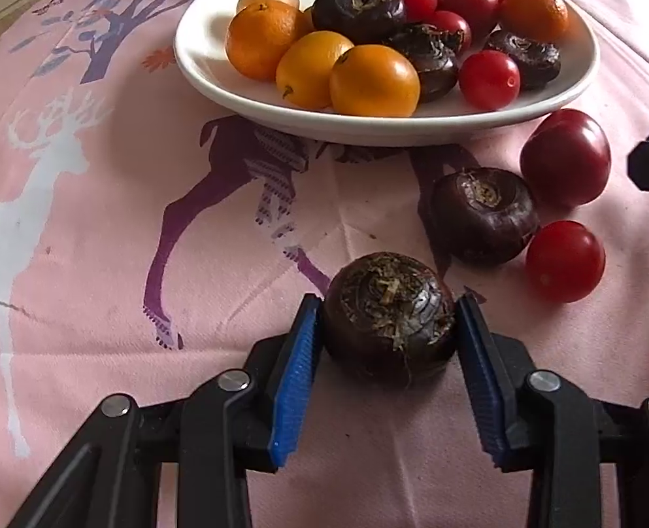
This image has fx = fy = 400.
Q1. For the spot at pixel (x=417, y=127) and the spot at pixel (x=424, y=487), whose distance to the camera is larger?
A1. spot at pixel (x=417, y=127)

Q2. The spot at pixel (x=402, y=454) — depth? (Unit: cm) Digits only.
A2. 11.3

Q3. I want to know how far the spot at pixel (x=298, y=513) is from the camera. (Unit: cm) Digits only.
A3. 10.6

